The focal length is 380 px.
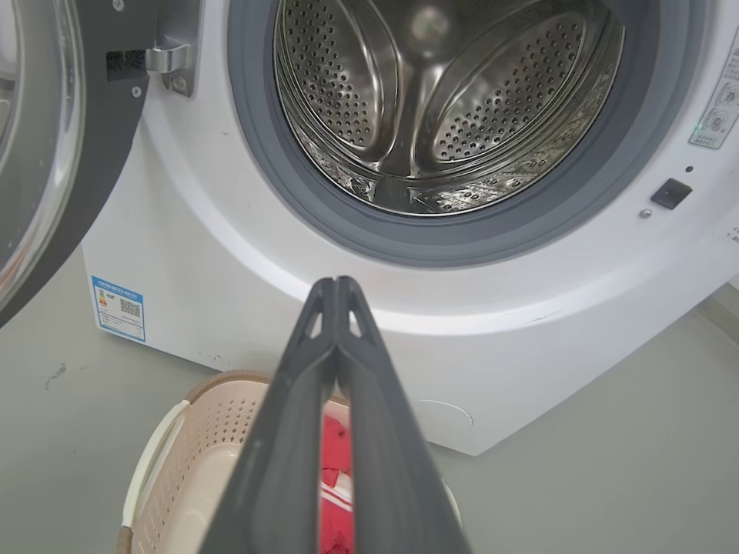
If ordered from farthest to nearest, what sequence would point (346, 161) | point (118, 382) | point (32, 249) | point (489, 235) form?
1. point (346, 161)
2. point (118, 382)
3. point (489, 235)
4. point (32, 249)

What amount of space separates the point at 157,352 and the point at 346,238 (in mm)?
371

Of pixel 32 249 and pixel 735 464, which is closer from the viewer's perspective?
pixel 32 249

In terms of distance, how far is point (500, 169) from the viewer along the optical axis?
0.68 metres

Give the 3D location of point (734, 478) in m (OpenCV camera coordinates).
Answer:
(0.761, 0.422, 0.819)

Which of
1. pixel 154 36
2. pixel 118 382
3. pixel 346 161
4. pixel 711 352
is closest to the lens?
pixel 154 36

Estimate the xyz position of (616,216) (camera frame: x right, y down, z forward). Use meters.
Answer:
(0.214, -0.053, 0.343)

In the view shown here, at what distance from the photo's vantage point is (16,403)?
0.44 m

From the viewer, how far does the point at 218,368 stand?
54.4 cm

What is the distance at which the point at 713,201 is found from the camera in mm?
316

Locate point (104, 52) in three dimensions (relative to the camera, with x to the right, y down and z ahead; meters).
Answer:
(-0.165, -0.140, 0.219)

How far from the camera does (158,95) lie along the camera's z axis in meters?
0.31

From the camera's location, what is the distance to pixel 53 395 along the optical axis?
1.534 ft

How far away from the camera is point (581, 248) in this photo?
369 mm

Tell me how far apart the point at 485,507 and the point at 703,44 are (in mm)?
601

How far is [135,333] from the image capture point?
0.51 metres

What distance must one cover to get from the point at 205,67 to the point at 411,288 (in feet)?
0.94

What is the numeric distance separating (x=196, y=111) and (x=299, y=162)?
0.10m

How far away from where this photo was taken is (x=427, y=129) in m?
0.70

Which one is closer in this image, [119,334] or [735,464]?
[119,334]

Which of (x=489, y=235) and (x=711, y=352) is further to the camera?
(x=711, y=352)

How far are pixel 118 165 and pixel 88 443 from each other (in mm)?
370

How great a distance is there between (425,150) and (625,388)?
71.9 centimetres
